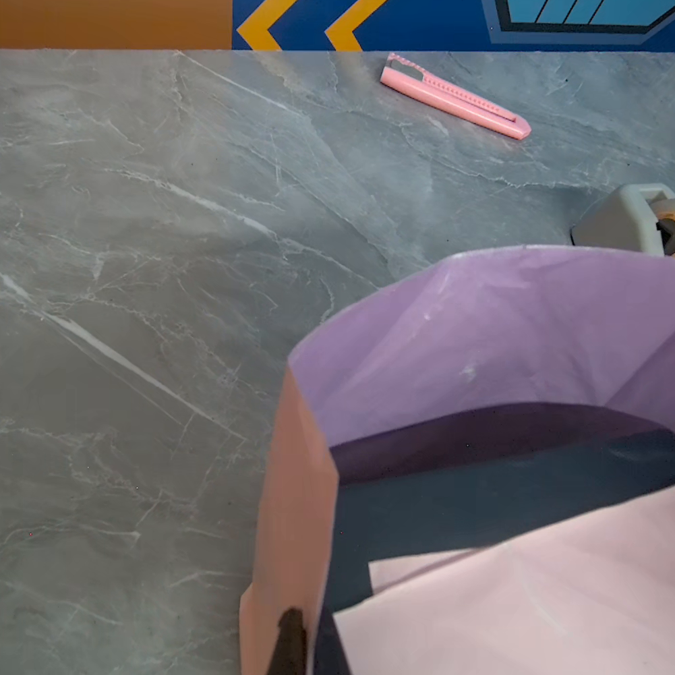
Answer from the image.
<question>How far up or down in the gripper frame must the TCP shift to be aligned with the gift box at (x=485, y=513) (centimeters)?</question>
<answer>up 0.5</answer>
<question>Distance from the jaw tips to the gift box at (x=485, y=513) along the approach axis (centimeters)?</question>
<answer>2.9</answer>
<question>Looking at the image, how far left or right of the fingertips is the gift box at (x=485, y=513) (centimeters)?</question>
<answer>right 4.7</answer>
